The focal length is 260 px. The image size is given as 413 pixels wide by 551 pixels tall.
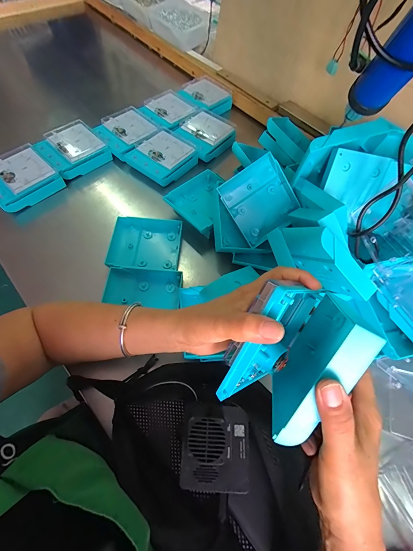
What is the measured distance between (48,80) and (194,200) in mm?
625

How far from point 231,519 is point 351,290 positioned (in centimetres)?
30.9

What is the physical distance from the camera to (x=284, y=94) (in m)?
0.617

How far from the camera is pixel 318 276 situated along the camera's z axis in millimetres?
375

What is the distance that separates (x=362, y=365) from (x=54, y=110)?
3.168 feet

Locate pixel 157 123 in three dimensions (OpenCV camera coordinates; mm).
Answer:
(-109, -338, 573)

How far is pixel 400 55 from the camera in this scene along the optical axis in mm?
220

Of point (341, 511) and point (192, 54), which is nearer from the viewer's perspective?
point (341, 511)

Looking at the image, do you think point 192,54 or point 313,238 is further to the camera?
point 192,54

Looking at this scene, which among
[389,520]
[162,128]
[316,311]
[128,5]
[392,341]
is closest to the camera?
[316,311]

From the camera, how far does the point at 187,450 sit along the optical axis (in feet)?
0.858

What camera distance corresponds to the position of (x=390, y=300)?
384mm

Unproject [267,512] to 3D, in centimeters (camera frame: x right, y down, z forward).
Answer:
(6.8, 26.6, 28.8)

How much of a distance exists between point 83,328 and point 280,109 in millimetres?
643

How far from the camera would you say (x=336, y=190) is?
37.5cm

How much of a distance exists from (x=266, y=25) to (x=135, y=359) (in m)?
0.746

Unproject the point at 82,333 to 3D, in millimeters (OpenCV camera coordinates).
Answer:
(-136, 64, 284)

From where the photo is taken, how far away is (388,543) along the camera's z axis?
0.968 feet

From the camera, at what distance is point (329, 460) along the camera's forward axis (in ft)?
0.593

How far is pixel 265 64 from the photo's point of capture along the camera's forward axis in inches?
24.27

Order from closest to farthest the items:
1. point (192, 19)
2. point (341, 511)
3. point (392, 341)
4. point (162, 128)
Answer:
point (341, 511), point (392, 341), point (162, 128), point (192, 19)

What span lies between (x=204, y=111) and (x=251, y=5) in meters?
0.248

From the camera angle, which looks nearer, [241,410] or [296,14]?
[241,410]
